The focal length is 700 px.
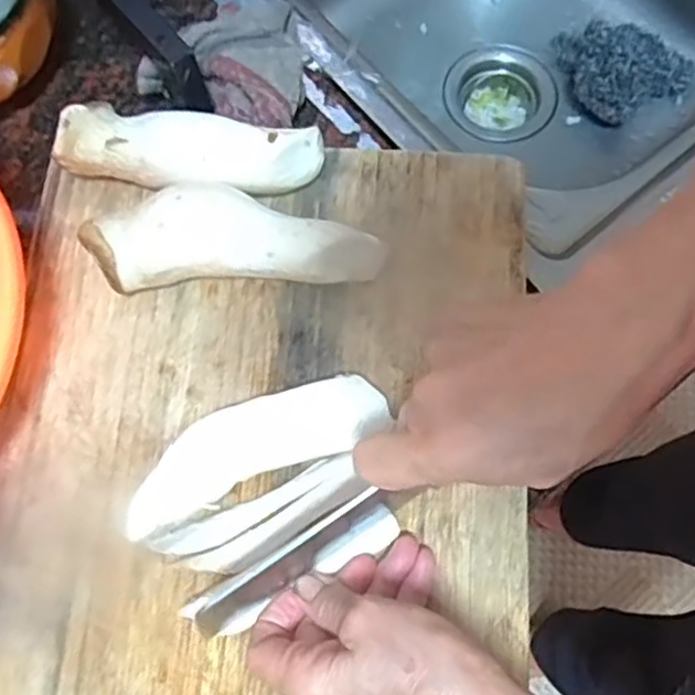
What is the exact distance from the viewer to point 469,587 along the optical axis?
0.35 m

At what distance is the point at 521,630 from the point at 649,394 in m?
0.17

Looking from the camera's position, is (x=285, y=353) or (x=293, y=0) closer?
(x=285, y=353)

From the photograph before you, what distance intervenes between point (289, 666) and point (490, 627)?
0.11 meters

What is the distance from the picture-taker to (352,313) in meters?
0.40

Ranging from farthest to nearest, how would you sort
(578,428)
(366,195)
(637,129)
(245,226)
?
(637,129)
(366,195)
(245,226)
(578,428)

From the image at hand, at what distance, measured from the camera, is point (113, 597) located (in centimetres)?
36.0

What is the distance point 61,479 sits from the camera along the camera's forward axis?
1.231ft

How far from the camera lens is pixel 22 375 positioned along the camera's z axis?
395 mm

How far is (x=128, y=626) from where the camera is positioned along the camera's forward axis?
35.6 centimetres

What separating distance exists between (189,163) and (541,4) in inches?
21.82

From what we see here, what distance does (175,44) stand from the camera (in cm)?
37.4

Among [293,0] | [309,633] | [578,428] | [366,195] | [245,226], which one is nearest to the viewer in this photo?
[578,428]

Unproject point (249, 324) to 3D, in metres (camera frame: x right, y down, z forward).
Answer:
(-0.055, -0.013, 0.398)

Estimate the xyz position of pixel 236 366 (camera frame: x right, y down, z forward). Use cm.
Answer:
(-6.2, 1.1, 39.2)

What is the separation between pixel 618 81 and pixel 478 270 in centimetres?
37.3

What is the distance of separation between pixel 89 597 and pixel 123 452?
74 mm

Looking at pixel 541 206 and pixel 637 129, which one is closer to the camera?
pixel 541 206

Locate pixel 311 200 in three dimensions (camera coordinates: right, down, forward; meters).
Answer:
(-0.021, -0.088, 0.420)

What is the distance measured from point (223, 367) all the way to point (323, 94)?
0.657ft

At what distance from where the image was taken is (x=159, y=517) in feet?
1.16

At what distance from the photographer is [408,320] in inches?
15.55
